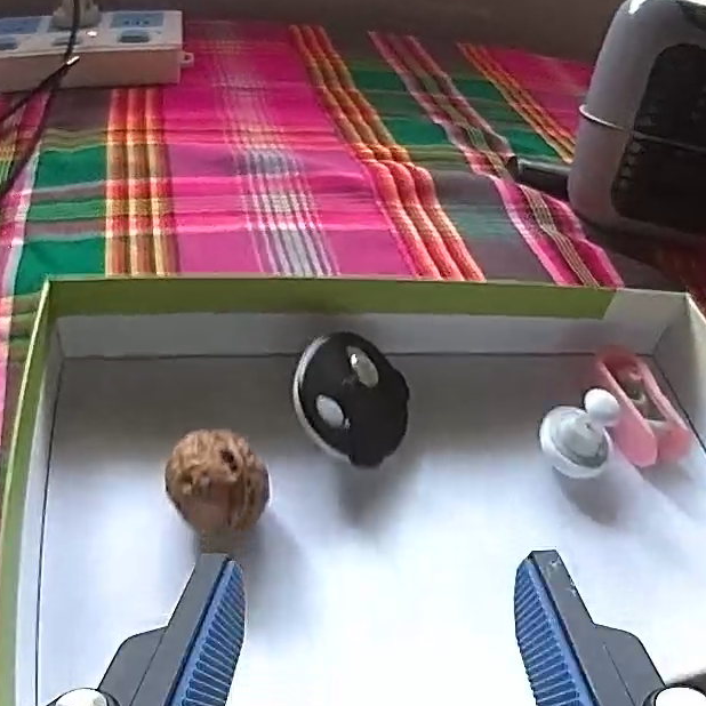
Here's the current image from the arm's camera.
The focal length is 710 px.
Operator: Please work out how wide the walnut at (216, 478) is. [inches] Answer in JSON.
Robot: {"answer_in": 1.1}
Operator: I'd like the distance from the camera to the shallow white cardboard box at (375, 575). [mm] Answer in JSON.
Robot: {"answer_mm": 194}
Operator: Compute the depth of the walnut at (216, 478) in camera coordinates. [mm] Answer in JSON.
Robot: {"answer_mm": 177}
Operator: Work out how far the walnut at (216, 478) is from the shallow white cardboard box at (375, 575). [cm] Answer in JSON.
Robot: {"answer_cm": 5.3}
